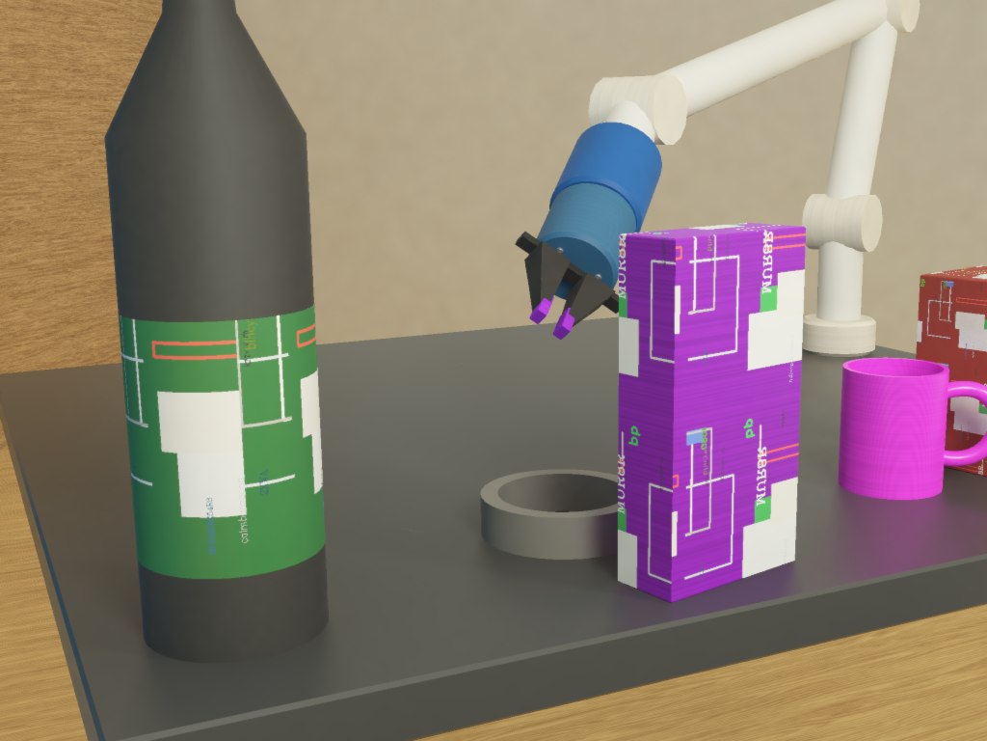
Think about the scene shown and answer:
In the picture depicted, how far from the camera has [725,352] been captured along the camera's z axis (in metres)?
0.599

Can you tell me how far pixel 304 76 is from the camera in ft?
15.129

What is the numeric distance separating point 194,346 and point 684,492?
0.246 m

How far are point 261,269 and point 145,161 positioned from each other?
0.065 meters

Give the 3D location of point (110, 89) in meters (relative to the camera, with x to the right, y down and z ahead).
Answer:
(-1.372, -1.006, 4.336)

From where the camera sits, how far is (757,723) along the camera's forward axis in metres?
2.042

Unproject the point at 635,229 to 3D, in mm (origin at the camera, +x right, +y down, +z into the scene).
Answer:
(107, -106, 912)

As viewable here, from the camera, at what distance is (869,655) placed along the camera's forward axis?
2.292 metres

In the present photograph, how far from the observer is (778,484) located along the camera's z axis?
64.0cm

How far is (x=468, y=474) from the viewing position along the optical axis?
2.737 ft

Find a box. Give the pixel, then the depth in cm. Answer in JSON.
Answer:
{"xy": [708, 404], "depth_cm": 59.7}

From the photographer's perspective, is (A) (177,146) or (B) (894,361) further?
(B) (894,361)

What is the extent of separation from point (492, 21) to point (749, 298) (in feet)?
12.859

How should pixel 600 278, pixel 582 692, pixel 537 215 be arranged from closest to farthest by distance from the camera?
1. pixel 582 692
2. pixel 600 278
3. pixel 537 215

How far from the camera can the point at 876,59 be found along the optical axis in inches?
48.15

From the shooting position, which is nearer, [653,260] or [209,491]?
[209,491]

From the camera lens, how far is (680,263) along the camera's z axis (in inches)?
22.47

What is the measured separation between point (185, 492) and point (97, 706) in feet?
0.312
